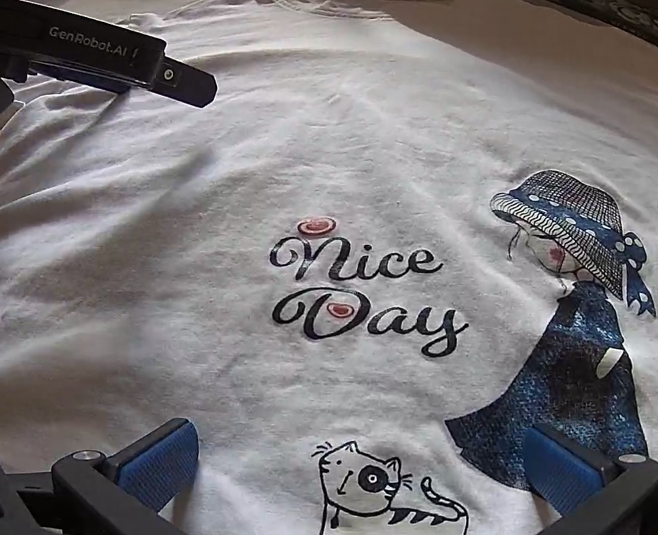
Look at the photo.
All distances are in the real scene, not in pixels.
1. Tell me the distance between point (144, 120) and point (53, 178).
6.4 cm
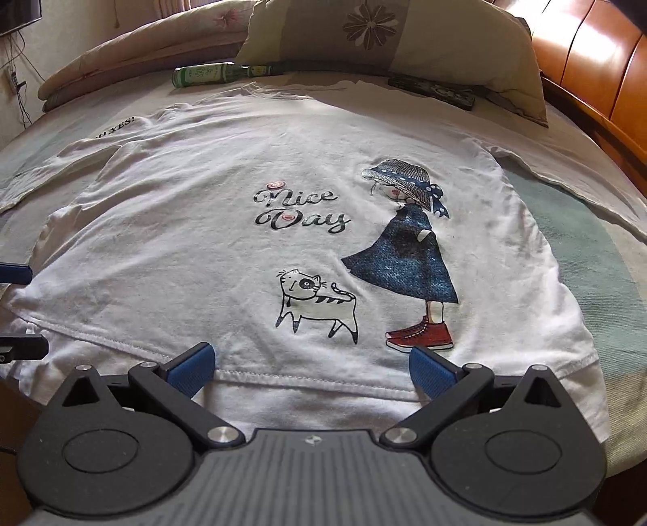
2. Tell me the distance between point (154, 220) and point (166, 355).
12.3 cm
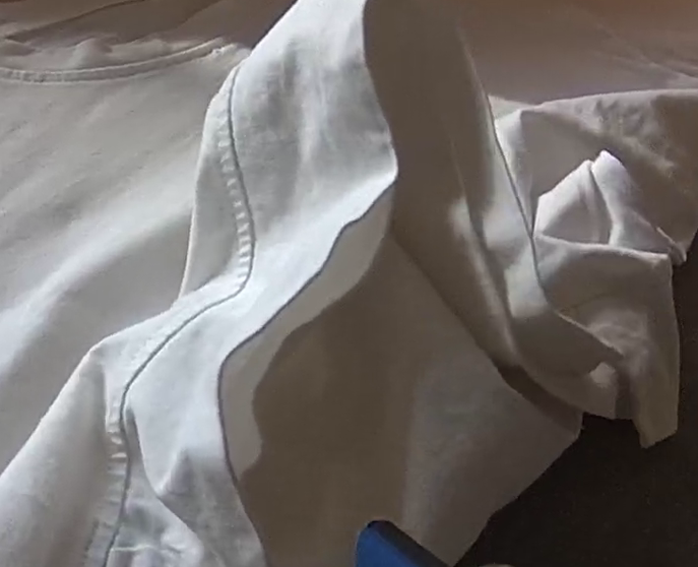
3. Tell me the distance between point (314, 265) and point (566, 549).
12.3 cm
